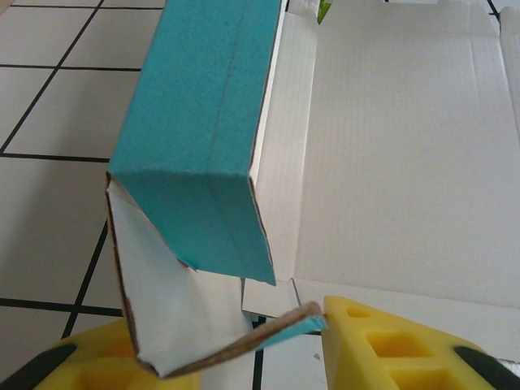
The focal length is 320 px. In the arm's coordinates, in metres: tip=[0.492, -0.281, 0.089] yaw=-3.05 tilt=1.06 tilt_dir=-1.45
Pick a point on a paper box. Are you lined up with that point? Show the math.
Paper box: pixel (336, 158)
Spot straight below the gripper: (263, 313)
Gap right in the picture: about 0.047 m
Gap up in the picture: about 0.122 m
Picture right, in the arm's axes = (cos(yaw), sin(yaw)) = (cos(-3.05), sin(-3.05)) = (-0.996, -0.091)
Picture up, in the arm's axes = (-sin(yaw), cos(yaw)) = (0.091, -0.996)
Move = gap right * picture right + gap up * picture up = 0.047 * (-0.996, -0.091) + 0.122 * (0.091, -0.996) = (-0.036, -0.126) m
New position = tip + move = (0.492, -0.281) + (-0.036, -0.126) = (0.456, -0.407) m
Distance to move = sqrt((-0.036)^2 + (-0.126)^2) = 0.131 m
Lined up (within 0.02 m)? 0.131 >= 0.02, so no
